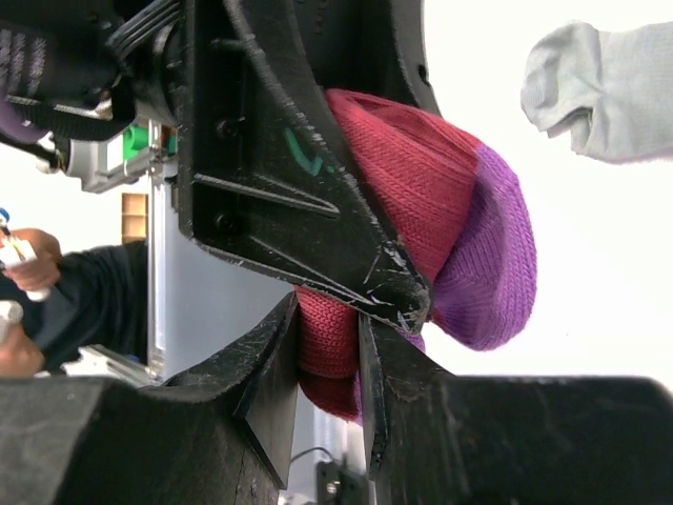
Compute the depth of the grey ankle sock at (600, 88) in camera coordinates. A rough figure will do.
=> 26 centimetres
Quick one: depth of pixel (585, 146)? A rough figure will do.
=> 27 centimetres
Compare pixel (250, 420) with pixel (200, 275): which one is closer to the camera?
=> pixel (250, 420)
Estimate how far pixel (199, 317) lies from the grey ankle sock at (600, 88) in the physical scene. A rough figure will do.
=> 61 centimetres
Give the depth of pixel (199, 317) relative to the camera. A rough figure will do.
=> 67 centimetres
